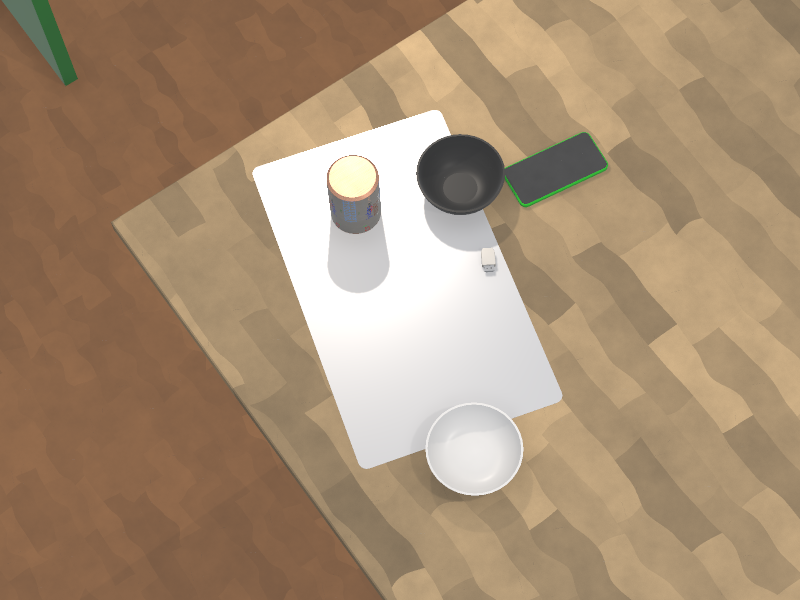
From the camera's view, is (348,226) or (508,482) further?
(348,226)

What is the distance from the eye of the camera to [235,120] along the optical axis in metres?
3.456

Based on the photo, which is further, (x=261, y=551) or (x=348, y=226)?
(x=261, y=551)

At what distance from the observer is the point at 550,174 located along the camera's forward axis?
2.364 m

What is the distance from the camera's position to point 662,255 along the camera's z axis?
7.596ft

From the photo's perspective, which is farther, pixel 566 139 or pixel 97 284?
pixel 97 284

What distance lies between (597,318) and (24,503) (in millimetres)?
1361

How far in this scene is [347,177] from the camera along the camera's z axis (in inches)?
88.72

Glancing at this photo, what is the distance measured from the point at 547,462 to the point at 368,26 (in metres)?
1.609

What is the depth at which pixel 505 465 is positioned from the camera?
2.182m

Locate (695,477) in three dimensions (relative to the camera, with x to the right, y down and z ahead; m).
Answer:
(0.400, 0.240, 2.178)

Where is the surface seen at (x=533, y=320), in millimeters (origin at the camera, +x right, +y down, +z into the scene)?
(189, 29, 2278)

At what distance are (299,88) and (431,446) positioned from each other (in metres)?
1.482

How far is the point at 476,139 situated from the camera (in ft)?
7.692

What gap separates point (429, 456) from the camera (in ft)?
7.126

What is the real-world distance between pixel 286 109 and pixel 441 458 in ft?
4.767

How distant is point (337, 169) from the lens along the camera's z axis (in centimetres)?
225.9
